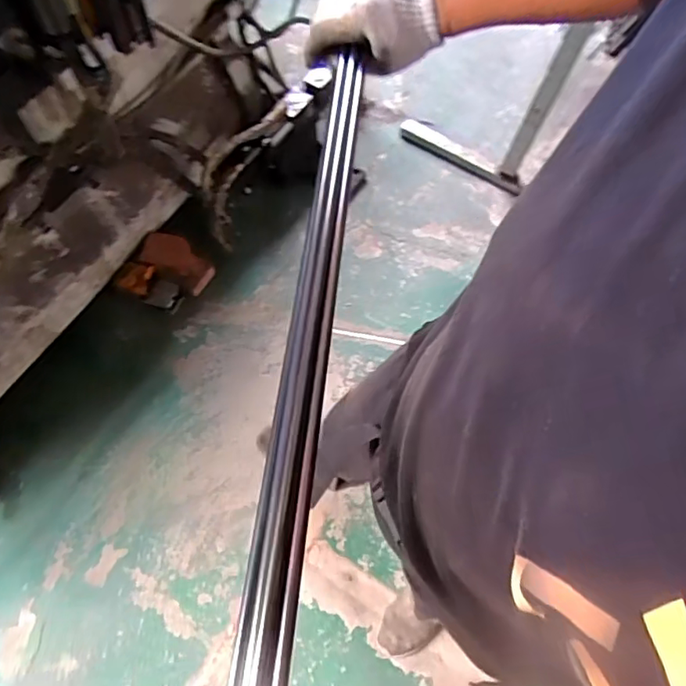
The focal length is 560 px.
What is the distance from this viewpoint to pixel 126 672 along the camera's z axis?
48.52 inches

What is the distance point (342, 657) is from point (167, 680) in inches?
15.50

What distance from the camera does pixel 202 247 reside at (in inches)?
67.96

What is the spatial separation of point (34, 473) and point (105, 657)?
50.1cm

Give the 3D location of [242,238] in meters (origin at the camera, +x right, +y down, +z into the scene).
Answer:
(-0.315, -0.324, 1.731)

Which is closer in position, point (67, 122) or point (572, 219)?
point (572, 219)

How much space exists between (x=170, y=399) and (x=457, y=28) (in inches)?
48.55

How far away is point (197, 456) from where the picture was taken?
1446 mm

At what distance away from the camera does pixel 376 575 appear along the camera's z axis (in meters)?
1.36

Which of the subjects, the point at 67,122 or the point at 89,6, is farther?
the point at 67,122

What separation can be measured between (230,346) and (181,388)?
185 mm

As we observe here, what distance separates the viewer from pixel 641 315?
0.21 meters

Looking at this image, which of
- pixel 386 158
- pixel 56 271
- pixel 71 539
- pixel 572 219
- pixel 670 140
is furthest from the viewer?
pixel 386 158

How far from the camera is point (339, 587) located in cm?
133.2

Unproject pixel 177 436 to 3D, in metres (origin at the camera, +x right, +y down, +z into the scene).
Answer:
(-0.459, 0.260, 1.529)

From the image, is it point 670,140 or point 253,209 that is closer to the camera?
point 670,140

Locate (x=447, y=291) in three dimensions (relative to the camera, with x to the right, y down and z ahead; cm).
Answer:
(31.4, -15.5, 167.1)

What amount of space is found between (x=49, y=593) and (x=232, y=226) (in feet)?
3.74

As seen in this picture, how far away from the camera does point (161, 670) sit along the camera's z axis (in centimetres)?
124.2

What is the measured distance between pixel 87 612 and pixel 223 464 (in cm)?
45.5

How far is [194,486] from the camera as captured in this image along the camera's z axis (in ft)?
4.66

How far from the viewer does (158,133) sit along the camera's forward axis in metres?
1.60

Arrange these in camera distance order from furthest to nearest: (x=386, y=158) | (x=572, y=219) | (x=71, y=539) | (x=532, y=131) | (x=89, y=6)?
1. (x=386, y=158)
2. (x=532, y=131)
3. (x=71, y=539)
4. (x=89, y=6)
5. (x=572, y=219)
